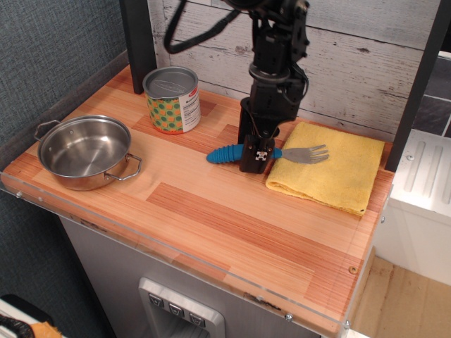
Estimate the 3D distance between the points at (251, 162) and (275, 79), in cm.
9.6
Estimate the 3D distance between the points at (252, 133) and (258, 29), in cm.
13.7
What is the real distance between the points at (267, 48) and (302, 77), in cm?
4.8
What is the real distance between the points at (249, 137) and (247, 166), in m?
0.043
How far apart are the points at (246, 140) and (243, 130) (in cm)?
6.9
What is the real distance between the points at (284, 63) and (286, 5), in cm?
6.7
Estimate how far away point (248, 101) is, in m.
0.482
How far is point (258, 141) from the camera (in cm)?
42.9
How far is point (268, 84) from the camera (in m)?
0.414
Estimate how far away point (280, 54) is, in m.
0.392
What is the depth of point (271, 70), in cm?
40.6
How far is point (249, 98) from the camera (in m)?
0.483
